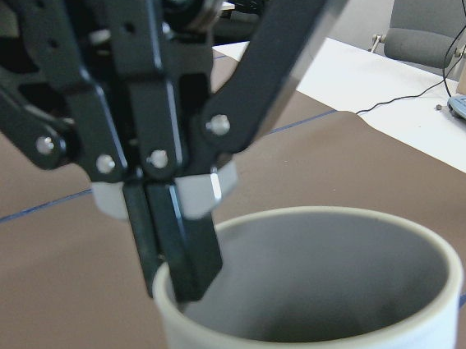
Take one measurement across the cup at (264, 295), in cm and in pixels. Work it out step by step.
Actual span ~ 8.3 cm
Edge pixels: (154, 295), (459, 295)
Apparent span = 459 - 154 = 305 px
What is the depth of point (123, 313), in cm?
36.4
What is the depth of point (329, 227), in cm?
14.7
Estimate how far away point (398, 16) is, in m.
2.21
